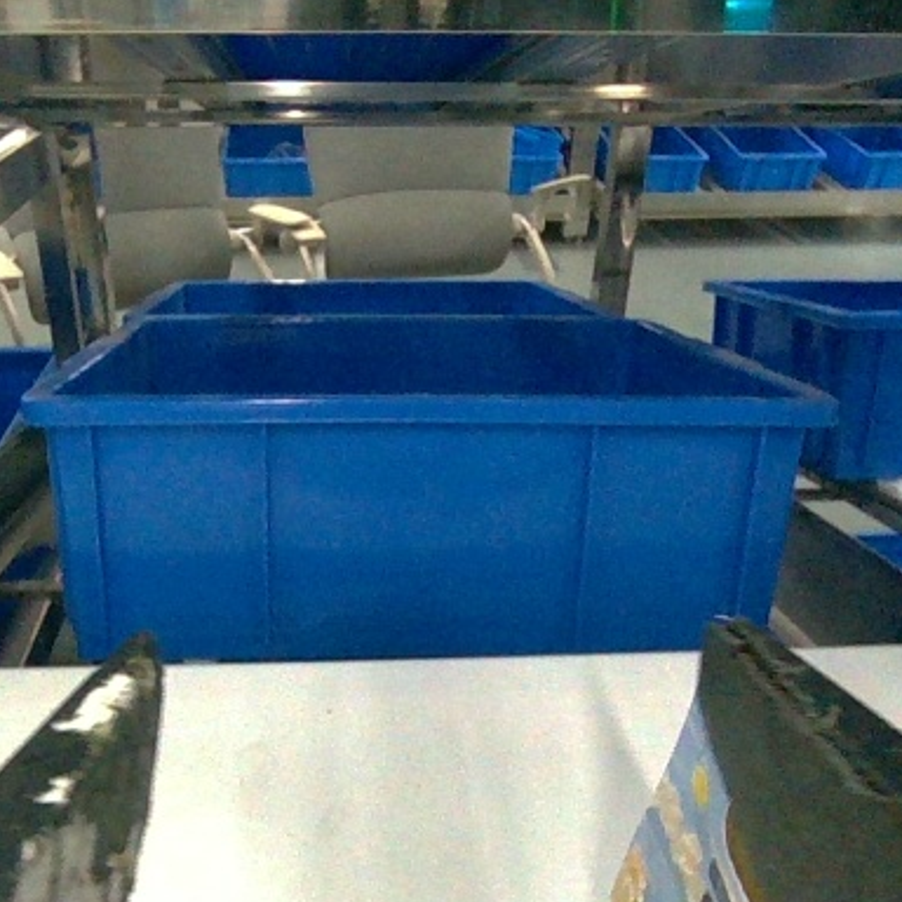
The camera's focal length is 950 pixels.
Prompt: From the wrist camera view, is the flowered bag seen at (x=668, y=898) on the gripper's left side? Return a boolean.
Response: false

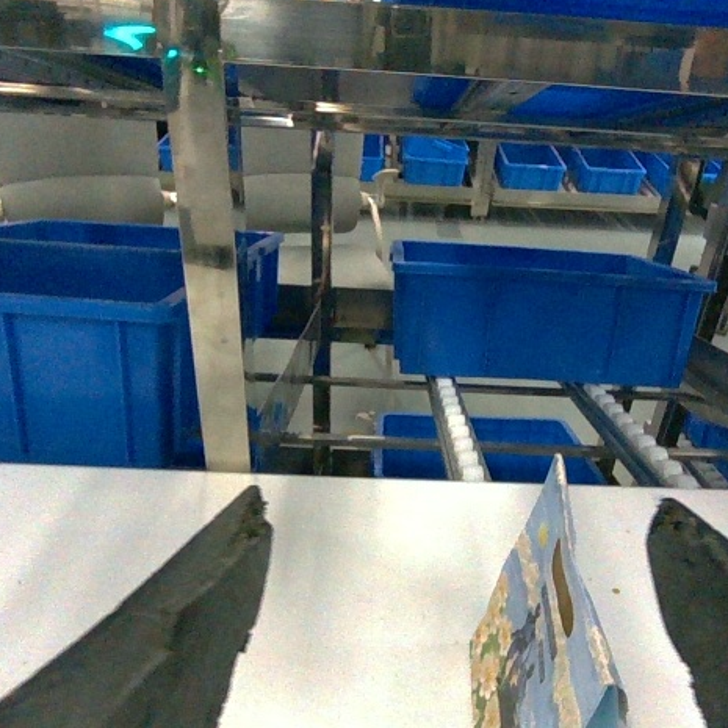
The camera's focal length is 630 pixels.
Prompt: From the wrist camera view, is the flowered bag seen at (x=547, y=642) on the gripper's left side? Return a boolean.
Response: false

